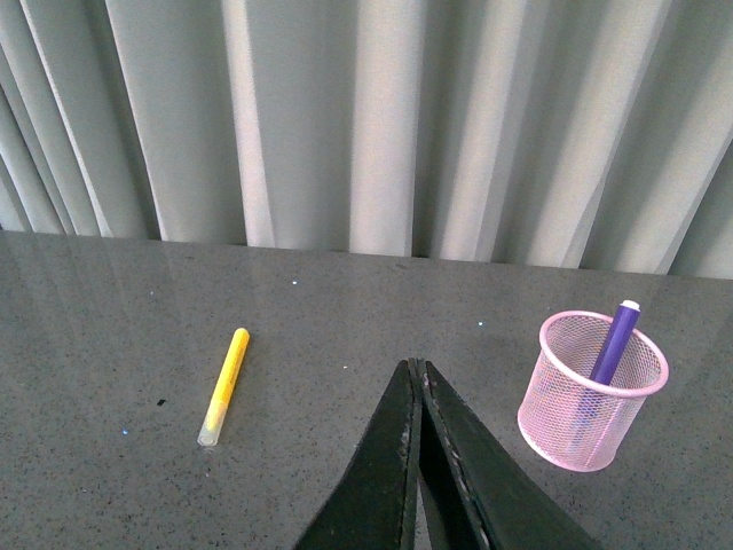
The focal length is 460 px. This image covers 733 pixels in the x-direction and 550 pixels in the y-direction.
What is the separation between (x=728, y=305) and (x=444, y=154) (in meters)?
0.41

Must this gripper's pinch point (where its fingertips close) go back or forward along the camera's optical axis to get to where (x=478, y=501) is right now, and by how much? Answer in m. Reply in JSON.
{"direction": "back", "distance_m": 0.040}

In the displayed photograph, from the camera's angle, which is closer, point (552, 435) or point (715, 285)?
point (552, 435)

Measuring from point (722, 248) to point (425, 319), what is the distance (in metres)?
0.45

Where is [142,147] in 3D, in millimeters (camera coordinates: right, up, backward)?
(-272, 164, -552)

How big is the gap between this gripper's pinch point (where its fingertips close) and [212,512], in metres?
0.29

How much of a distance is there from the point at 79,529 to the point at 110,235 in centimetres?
44.2

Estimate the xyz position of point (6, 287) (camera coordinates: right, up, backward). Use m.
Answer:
(-0.433, -0.006, -0.544)

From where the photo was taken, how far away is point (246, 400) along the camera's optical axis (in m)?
0.41

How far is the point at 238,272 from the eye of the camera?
590mm

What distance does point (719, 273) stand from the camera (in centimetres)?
65.0

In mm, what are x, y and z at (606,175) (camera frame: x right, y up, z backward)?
(287, 127, -542)

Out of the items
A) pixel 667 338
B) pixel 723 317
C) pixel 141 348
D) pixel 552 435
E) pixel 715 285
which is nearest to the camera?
pixel 552 435

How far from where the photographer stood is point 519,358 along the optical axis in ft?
1.55

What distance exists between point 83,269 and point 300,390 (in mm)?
360

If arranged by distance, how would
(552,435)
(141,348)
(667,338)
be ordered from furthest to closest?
1. (667,338)
2. (141,348)
3. (552,435)

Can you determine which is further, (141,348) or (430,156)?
(430,156)

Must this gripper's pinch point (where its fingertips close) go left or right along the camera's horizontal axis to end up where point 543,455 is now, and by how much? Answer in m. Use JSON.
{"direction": "right", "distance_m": 0.136}

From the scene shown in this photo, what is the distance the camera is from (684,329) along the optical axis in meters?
0.53

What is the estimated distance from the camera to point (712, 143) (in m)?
0.53

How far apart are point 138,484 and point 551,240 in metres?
0.55

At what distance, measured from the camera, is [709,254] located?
0.64m

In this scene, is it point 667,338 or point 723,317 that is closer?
point 667,338

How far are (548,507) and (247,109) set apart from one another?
21.66 inches

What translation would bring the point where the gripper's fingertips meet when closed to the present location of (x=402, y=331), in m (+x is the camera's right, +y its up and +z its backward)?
(0.031, -0.033, -0.398)

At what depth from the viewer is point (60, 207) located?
62.2 centimetres

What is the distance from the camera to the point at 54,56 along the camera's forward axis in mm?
494
